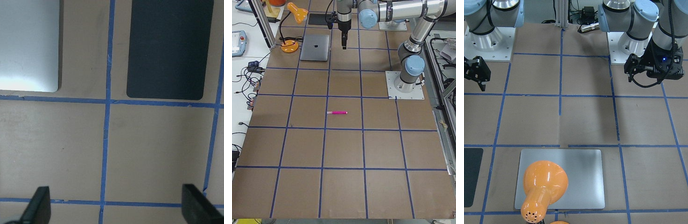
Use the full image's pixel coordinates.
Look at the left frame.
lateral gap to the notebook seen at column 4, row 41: left 20.4 cm
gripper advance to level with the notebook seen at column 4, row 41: 29.4 cm
